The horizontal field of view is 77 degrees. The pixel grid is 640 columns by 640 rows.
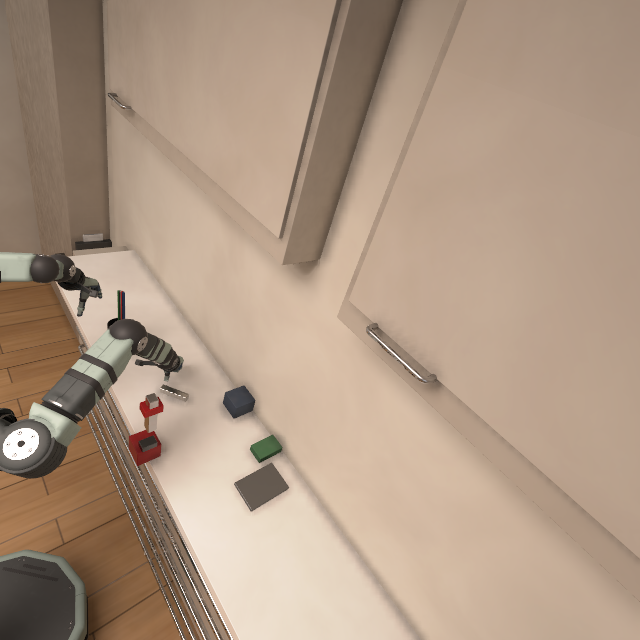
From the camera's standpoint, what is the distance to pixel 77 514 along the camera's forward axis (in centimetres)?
185.7

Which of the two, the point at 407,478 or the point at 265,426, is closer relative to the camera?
the point at 407,478

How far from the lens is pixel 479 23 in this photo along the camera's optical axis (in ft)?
1.620

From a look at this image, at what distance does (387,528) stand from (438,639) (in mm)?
277

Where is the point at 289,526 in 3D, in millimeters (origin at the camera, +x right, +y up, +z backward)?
(-89, -602, -1160)

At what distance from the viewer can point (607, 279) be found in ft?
1.484

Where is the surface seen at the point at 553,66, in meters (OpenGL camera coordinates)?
(0.263, 0.285, -0.447)

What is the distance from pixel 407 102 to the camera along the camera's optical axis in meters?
0.733

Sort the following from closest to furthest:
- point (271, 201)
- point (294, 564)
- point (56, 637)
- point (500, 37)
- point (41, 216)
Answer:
point (500, 37) < point (271, 201) < point (294, 564) < point (56, 637) < point (41, 216)

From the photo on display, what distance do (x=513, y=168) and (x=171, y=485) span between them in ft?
3.796

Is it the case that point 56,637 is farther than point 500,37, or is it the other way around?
point 56,637

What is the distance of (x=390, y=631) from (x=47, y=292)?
306.4 cm

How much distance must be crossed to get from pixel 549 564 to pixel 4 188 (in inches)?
138.72

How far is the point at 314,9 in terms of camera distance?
680mm

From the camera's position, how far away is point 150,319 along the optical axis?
166.9cm

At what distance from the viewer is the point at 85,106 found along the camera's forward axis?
72.55 inches

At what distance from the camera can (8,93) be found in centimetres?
243.8

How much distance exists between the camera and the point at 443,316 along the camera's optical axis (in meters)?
0.621

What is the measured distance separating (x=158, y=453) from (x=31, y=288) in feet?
8.012

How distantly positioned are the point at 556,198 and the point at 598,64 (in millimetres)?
136

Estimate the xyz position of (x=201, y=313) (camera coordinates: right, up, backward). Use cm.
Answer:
(-47.5, 2.6, -159.5)

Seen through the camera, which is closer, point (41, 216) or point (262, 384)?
point (262, 384)

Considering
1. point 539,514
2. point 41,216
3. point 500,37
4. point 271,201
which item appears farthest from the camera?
point 41,216
